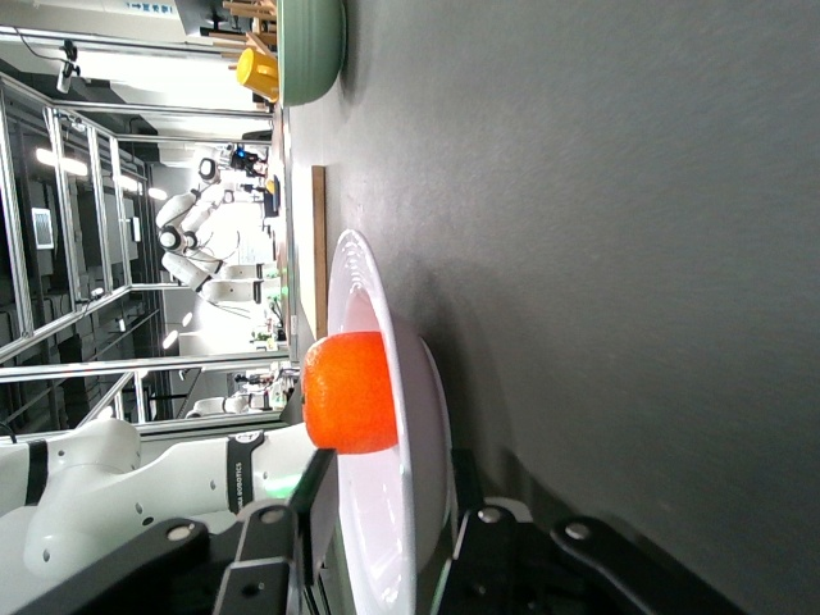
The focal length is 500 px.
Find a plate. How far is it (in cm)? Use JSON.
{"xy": [386, 545], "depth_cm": 27.7}
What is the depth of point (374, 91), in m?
0.341
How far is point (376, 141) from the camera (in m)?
0.342
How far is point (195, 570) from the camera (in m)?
0.105
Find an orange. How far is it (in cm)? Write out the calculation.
Position in the image: (349, 410)
Edge pixels: (341, 333), (353, 453)
Apparent span = √((353 − 341)² + (453 − 333)²) = 121 px
Real span ≈ 5.7 cm
Depth = focal length × real span / apparent span = 500 × 5.7 / 121 = 23.6 cm
